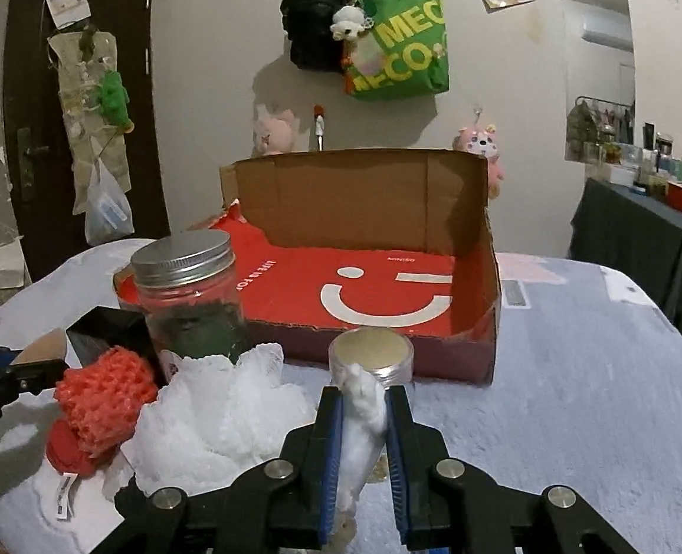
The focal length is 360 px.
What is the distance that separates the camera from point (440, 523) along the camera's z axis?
60 mm

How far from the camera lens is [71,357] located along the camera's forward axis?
0.990 ft

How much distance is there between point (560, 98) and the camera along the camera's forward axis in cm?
101.4

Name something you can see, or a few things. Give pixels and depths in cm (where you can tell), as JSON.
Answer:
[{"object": "white soft strand", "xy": [361, 436]}, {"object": "small jar", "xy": [373, 356], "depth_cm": 16.2}]

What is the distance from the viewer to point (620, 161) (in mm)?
976

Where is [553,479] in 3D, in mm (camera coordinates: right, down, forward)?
(120, 113, 157)

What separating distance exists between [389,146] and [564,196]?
0.685 metres

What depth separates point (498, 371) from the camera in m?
0.252

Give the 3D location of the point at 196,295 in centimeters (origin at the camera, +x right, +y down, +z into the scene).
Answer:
(-7.0, 0.8, 16.7)

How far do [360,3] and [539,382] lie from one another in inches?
47.21

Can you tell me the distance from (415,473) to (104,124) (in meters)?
1.614

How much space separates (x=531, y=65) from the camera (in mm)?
999

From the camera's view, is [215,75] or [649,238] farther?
[215,75]

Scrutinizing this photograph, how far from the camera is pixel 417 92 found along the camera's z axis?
105.0cm

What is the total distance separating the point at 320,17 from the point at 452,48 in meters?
0.470

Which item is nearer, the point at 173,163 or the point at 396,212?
the point at 396,212

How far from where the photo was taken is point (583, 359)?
0.250 metres
